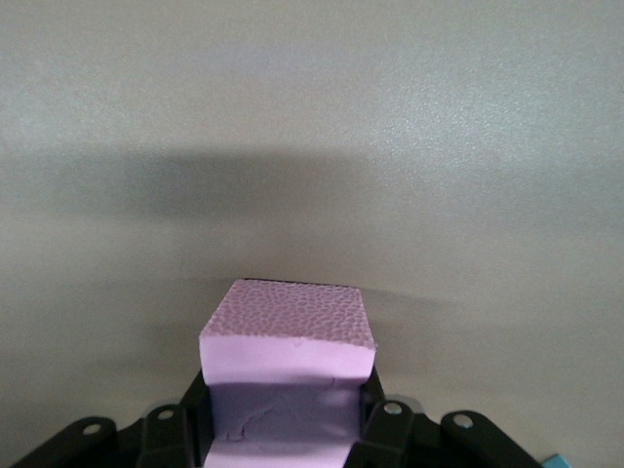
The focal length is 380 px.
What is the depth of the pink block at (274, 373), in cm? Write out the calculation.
Physical span ≈ 5.6 cm
Edges: (203, 373), (370, 373)
Apparent span = 370 - 203 = 167 px
Distance from the camera = focal length * physical span / apparent span = 380 * 5.6 / 167 = 12.7 cm
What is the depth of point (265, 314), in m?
0.143
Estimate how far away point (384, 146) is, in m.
0.168
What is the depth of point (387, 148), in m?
0.169
